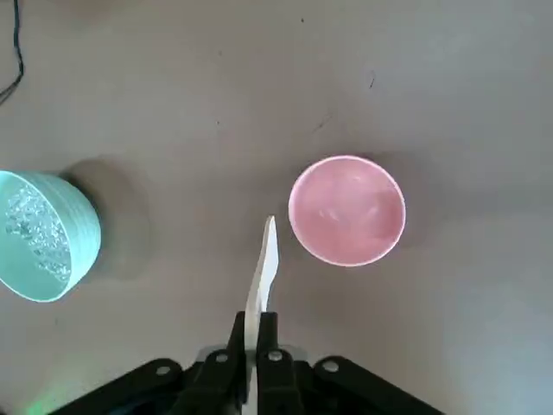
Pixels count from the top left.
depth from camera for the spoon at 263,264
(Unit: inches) 6.9 inches
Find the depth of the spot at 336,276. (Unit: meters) 0.434 meters
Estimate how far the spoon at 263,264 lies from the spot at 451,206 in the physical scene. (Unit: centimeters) 27.5 centimeters
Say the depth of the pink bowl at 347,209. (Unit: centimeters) 38.9 centimeters
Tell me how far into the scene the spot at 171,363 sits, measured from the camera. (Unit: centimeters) 10.9 centimeters
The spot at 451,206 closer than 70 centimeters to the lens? Yep
